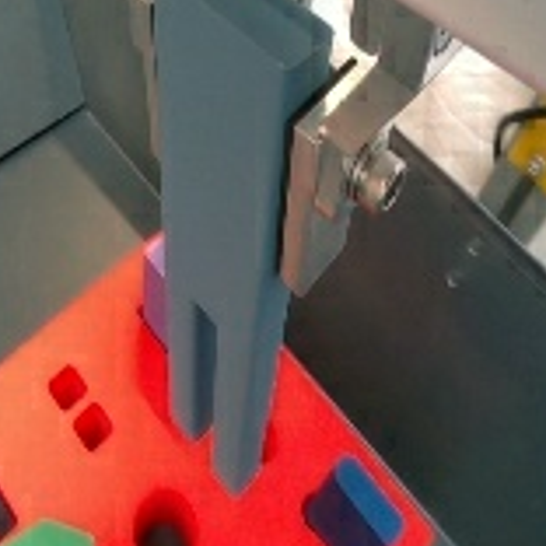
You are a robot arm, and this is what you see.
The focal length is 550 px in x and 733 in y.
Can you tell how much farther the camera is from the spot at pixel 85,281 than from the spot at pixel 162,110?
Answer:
26.8 centimetres
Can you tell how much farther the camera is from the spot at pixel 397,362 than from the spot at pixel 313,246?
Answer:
24.4 centimetres
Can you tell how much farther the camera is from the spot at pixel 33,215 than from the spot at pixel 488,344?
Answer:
8.7 centimetres
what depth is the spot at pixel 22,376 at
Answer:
31.0 centimetres
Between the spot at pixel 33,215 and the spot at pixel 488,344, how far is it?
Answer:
33.7 centimetres
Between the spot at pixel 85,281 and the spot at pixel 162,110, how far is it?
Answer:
29.4 centimetres
